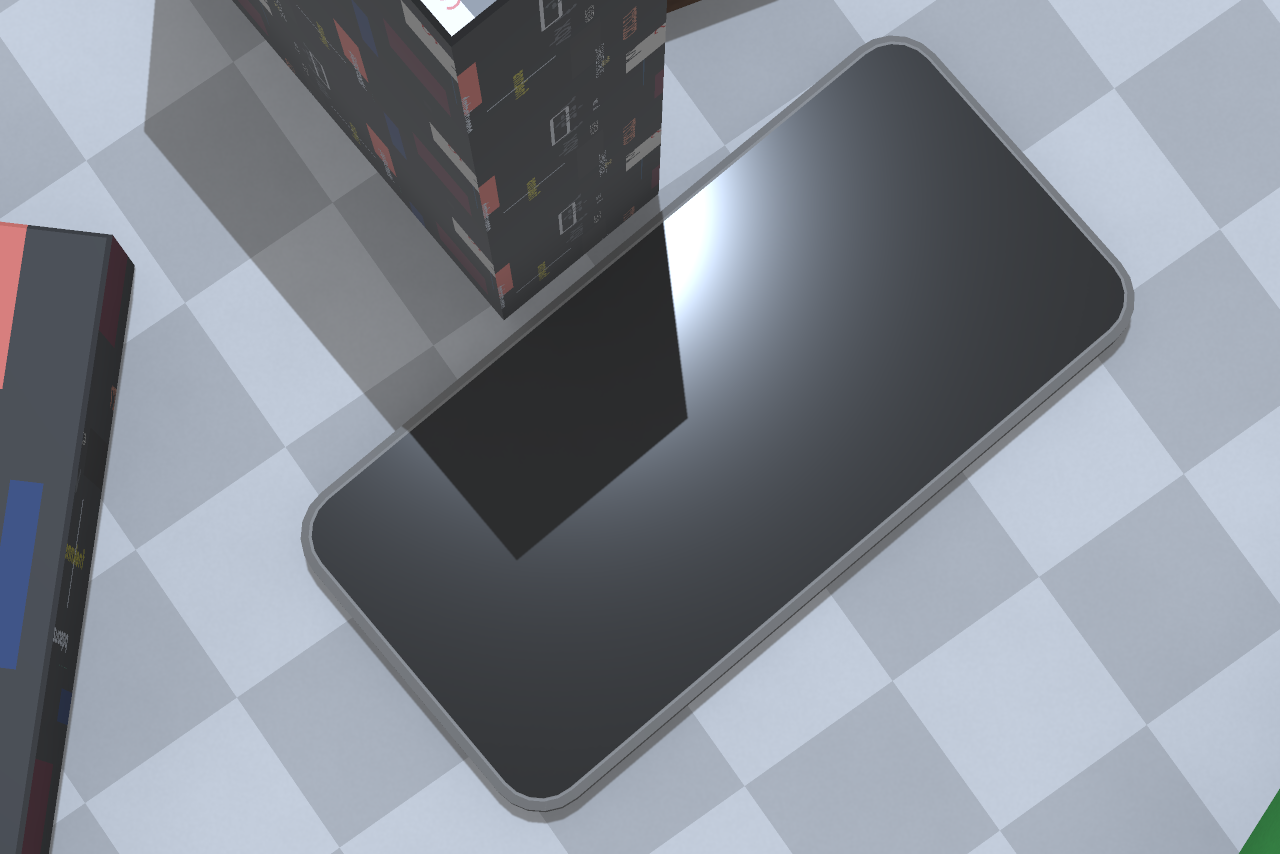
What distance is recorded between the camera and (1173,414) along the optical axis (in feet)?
1.844

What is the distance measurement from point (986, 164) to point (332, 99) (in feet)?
0.373

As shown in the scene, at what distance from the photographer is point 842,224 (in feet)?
1.833

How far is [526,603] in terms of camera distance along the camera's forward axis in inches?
21.57

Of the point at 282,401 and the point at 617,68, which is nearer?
the point at 617,68

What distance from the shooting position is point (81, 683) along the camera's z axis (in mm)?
554

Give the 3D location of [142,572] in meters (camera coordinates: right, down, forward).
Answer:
(-0.086, 0.025, 0.557)

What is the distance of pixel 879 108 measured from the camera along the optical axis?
0.562 metres

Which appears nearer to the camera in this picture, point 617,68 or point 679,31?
point 617,68

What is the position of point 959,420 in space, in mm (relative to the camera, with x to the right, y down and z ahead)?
(55, -1, 553)

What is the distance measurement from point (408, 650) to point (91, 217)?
9.6 cm

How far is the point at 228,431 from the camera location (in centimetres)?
56.1

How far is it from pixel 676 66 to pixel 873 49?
35 millimetres

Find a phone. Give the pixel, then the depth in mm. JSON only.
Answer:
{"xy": [716, 422], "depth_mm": 553}

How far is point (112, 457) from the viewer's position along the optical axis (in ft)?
1.837

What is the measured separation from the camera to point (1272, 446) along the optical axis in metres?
0.561

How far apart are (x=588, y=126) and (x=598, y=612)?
100 mm
